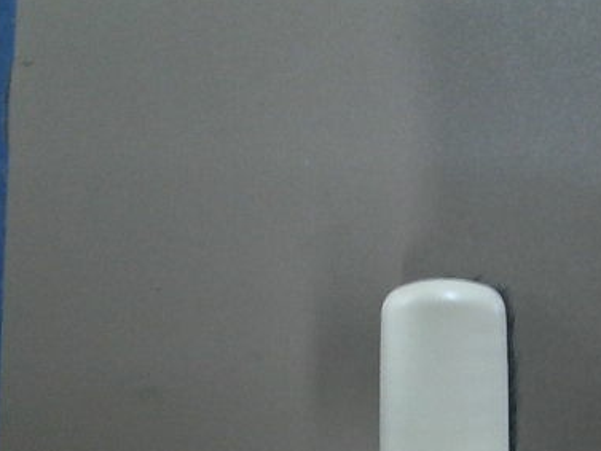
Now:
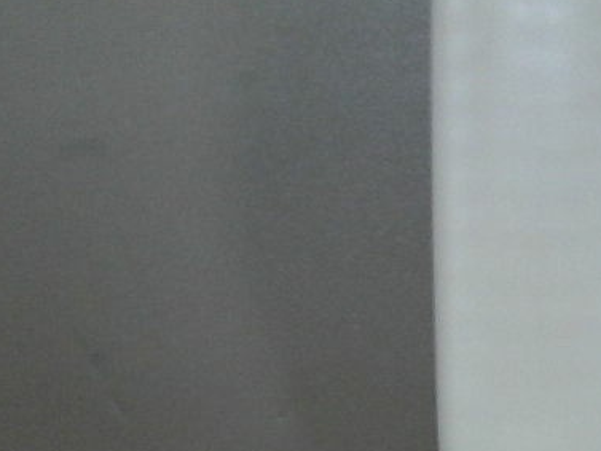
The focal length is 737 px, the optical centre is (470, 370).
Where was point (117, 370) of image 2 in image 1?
out of view
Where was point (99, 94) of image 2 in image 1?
[160, 343]
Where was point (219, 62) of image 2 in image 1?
[238, 326]
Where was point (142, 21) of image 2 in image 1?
[190, 295]
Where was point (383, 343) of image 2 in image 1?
out of view
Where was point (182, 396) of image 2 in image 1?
out of view
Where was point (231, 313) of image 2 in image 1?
out of view
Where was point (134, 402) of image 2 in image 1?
out of view
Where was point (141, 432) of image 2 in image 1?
out of view
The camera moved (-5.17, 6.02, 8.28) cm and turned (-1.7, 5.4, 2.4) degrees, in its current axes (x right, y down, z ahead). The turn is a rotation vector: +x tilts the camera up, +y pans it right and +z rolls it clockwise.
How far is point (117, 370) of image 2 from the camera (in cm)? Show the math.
In image 1: out of view, so can't triangulate
Estimated depth: about 20.0 cm
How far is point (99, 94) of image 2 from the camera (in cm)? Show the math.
In image 1: (160, 343)
Lens distortion: small
Without the rotation = (160, 343) rotated by (1.7, -5.4, -2.4) degrees = (73, 334)
Disparity in y = 334 - 94 = 240 px
Pixels from centre = 334 - 370 = -36 px
Depth = (focal length * move down - pixels from centre * move ahead) / disparity = (737 * 6.02 - (-36) * 8.28) / 240 = (4436.74 - (-298.08)) / 240 = 4734.82 / 240 = 19.7 cm
